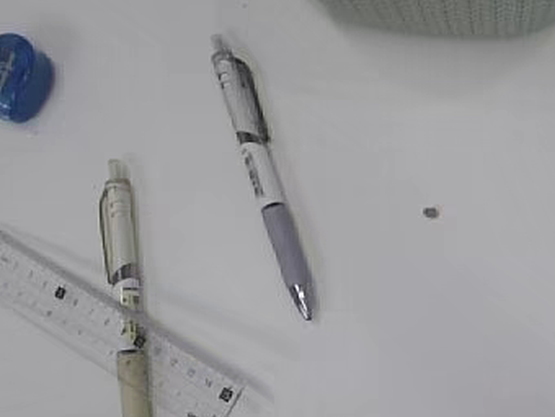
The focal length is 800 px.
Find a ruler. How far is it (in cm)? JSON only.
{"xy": [28, 285], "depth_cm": 38.0}
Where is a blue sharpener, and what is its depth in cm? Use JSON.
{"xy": [7, 77], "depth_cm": 39.1}
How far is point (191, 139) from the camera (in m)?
0.387
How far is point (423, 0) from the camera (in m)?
0.330
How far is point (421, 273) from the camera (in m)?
0.355
